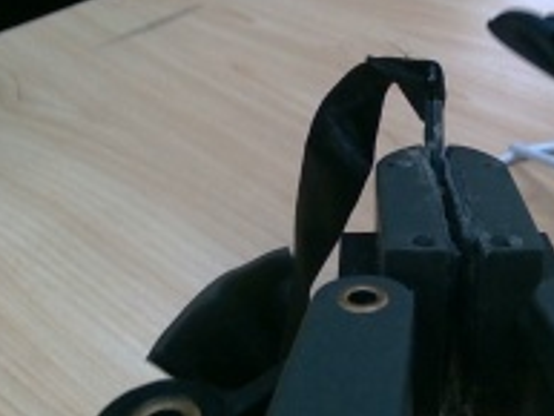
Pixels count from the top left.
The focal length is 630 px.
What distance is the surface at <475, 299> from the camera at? 75 millimetres
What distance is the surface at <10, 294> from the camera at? 281 millimetres
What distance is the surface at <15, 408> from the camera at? 240 millimetres
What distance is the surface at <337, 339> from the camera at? 64 millimetres
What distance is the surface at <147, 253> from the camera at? 290 millimetres
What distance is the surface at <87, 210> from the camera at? 316 millimetres
